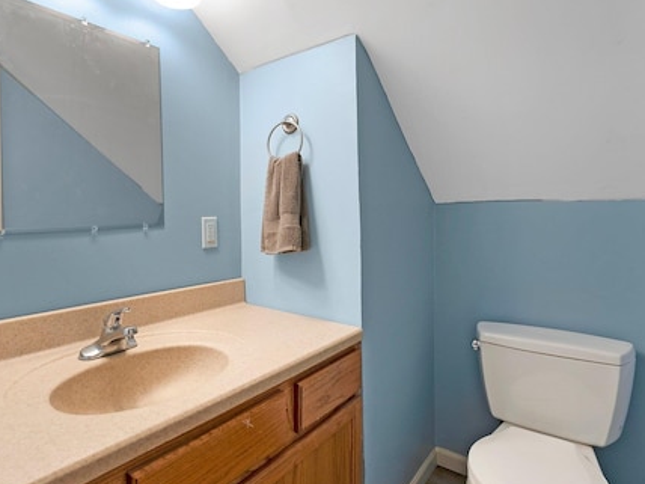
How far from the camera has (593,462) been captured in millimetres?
1469

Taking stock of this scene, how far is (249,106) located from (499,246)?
1.25 metres

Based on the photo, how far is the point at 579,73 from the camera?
1300 mm

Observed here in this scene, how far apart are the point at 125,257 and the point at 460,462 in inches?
69.7

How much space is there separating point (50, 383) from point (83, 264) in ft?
1.28

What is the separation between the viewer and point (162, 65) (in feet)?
4.32

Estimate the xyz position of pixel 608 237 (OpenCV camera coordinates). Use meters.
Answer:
(1.09, -0.02, 1.65)

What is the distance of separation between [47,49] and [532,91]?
5.04ft

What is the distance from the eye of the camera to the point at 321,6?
1.28 meters

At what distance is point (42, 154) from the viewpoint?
1.03m

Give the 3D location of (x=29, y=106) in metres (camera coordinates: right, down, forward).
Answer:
(-0.83, -0.38, 0.99)

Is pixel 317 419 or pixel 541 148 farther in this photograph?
pixel 541 148

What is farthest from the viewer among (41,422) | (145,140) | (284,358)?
(145,140)

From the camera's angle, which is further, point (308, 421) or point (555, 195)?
point (555, 195)

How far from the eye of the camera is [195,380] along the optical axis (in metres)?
1.12

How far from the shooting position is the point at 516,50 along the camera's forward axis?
4.21 ft

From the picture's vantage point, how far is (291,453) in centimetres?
105

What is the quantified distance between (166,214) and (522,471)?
146 centimetres

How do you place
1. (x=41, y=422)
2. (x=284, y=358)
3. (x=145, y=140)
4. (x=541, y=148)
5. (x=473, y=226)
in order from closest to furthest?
(x=41, y=422), (x=284, y=358), (x=145, y=140), (x=541, y=148), (x=473, y=226)

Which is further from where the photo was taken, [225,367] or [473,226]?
[473,226]

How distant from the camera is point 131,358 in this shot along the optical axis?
1.07 meters

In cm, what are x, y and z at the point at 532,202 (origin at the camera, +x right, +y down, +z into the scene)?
(87, -17, 175)

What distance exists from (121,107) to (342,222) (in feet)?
2.74
